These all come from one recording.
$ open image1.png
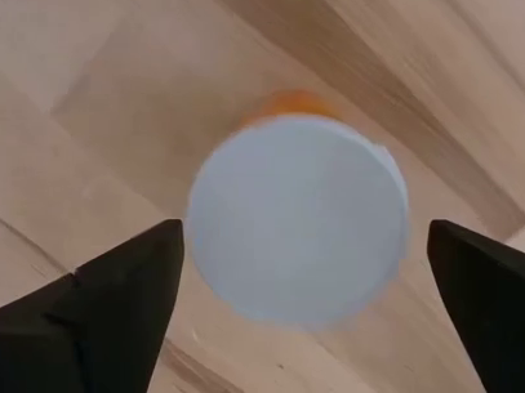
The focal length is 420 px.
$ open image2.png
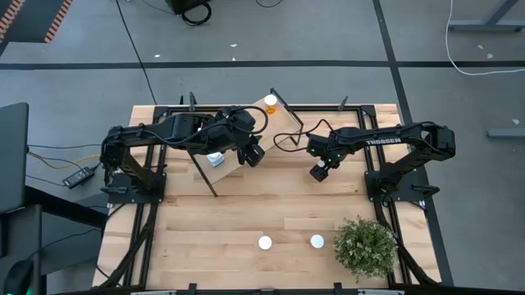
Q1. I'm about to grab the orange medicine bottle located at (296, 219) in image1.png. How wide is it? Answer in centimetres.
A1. 4.4

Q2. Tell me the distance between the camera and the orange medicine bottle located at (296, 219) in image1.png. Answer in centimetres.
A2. 8.2

